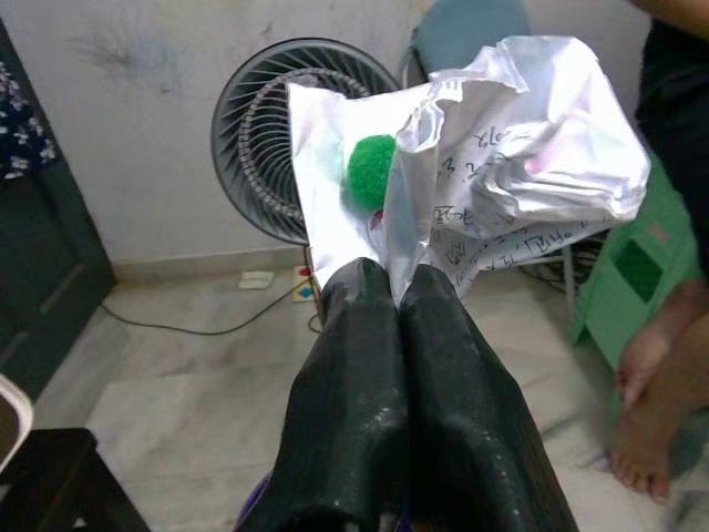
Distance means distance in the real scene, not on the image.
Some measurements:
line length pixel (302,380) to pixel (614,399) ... 1.077 m
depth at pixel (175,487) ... 0.891 m
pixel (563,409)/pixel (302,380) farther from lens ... pixel (563,409)
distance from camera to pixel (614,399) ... 0.944 m
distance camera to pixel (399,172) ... 0.090 m
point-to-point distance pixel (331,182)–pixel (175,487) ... 0.965 m
